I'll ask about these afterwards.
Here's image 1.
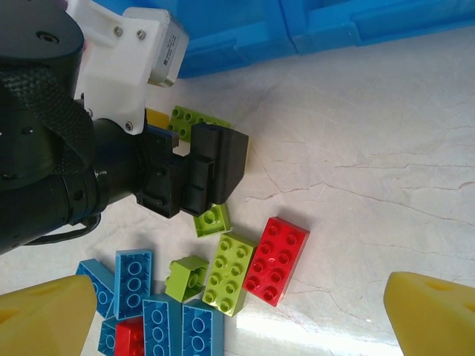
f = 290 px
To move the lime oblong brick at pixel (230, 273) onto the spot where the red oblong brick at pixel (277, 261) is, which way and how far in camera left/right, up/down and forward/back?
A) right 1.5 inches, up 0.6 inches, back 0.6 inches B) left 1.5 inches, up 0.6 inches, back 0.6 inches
A
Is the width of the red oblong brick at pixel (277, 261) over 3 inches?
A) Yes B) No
B
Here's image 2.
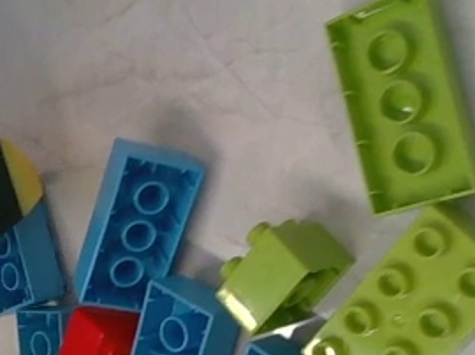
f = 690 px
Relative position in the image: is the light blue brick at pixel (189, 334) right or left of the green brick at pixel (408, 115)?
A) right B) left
B
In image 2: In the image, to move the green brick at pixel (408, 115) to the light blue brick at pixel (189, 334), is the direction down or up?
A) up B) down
B
